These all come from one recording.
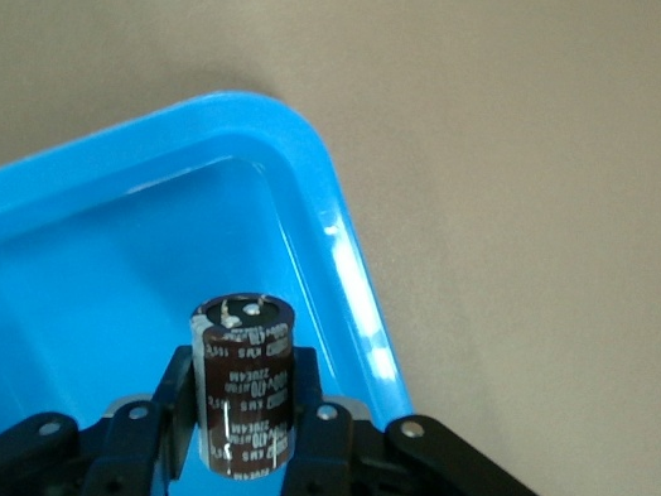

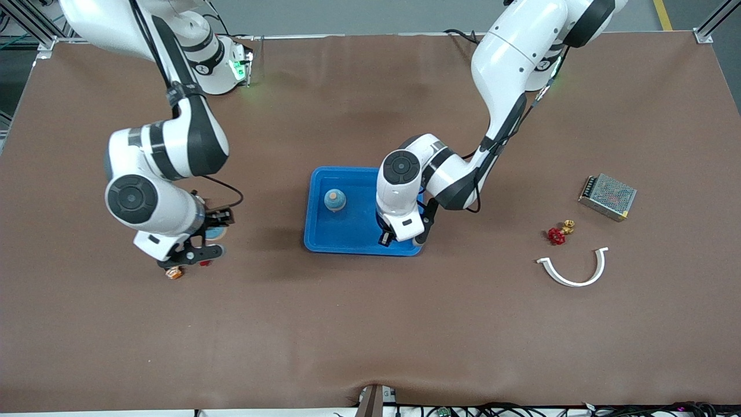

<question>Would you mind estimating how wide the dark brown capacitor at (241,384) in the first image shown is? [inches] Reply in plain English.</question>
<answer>1 inch wide.</answer>
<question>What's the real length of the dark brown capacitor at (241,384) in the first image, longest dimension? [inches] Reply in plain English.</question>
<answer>Approximately 2 inches.</answer>
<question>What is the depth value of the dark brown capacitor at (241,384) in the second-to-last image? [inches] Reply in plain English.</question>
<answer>Its depth is about 5 inches.</answer>
